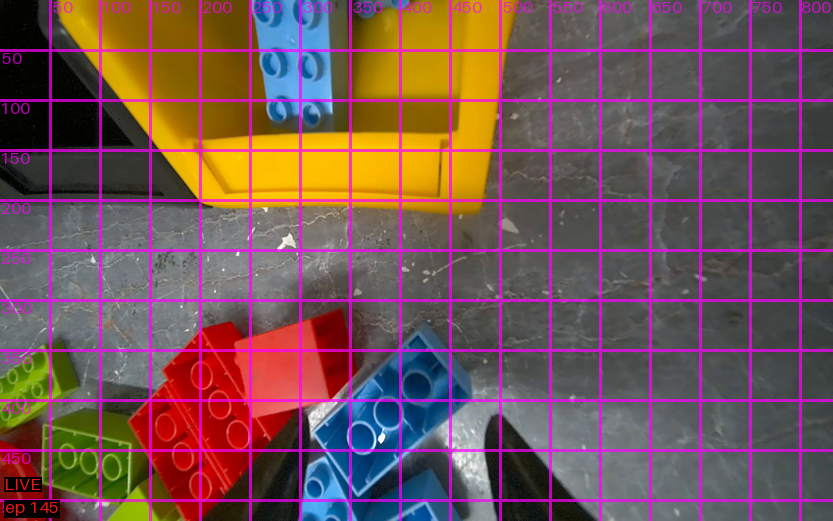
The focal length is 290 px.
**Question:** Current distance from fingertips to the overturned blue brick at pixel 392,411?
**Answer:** 3.0 cm.

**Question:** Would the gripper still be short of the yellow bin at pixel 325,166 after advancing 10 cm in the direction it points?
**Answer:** Nope.

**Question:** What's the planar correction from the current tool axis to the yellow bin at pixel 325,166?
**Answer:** 2.6 cm to the left / 6.8 cm up.

